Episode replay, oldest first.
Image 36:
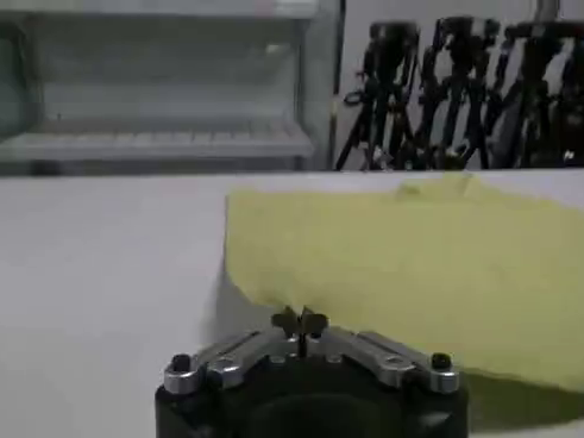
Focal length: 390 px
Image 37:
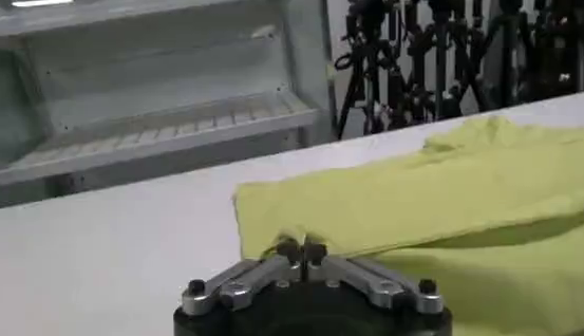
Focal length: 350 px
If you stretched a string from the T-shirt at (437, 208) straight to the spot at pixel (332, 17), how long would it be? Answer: Between the T-shirt at (437, 208) and the spot at pixel (332, 17), the distance is 1.32 metres.
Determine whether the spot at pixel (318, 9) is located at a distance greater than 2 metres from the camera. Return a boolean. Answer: false
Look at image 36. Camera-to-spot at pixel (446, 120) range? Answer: The spot at pixel (446, 120) appears at a camera distance of 1.35 metres.
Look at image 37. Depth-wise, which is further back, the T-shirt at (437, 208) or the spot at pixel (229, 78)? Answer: Of the two, the T-shirt at (437, 208) and the spot at pixel (229, 78), the farther is the spot at pixel (229, 78).
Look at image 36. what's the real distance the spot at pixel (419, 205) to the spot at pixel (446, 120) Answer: Taking depth into account, the spot at pixel (419, 205) and the spot at pixel (446, 120) are 0.91 metres apart.
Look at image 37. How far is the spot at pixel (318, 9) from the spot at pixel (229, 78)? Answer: Straight-line distance, the spot at pixel (318, 9) to the spot at pixel (229, 78): 0.53 metres.
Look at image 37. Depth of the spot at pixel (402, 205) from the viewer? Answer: From the look of it, the spot at pixel (402, 205) is 0.37 metres from the camera.
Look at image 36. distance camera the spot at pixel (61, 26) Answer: The z-distance from the camera to the spot at pixel (61, 26) is 1.24 metres.
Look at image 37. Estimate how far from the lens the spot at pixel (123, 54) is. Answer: The spot at pixel (123, 54) has a depth from the camera of 1.19 metres.
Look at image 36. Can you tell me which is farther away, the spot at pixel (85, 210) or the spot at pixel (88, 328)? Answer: Of the spot at pixel (85, 210) and the spot at pixel (88, 328), the more distant from the viewpoint is the spot at pixel (85, 210).
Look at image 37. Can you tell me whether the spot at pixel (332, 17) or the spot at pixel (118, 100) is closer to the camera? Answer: Of the spot at pixel (118, 100) and the spot at pixel (332, 17), the one nearer the lens is the spot at pixel (118, 100).
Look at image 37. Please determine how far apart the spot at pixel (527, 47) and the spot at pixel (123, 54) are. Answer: The distance of the spot at pixel (527, 47) from the spot at pixel (123, 54) is about 1.45 metres.
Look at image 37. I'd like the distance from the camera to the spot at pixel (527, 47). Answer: The camera depth at the spot at pixel (527, 47) is 1.29 metres.
